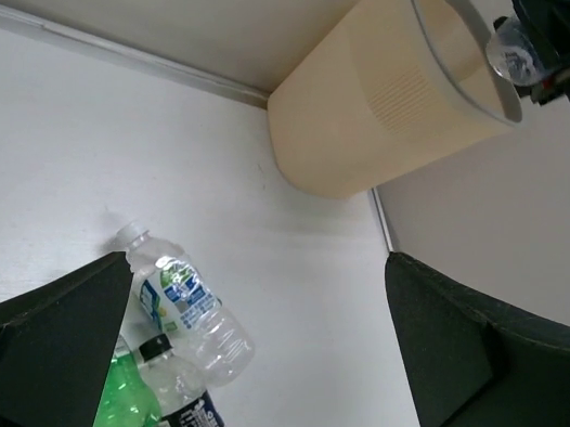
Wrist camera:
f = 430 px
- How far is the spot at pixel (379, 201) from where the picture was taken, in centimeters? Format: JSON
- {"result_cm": 86.7}
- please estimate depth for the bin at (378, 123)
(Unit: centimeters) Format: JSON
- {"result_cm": 55.5}
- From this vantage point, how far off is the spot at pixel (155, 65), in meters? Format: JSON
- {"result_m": 0.606}
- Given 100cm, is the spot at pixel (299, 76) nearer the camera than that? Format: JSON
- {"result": true}
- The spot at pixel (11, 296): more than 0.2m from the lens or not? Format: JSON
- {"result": true}
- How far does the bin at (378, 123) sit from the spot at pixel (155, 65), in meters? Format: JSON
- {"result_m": 0.328}
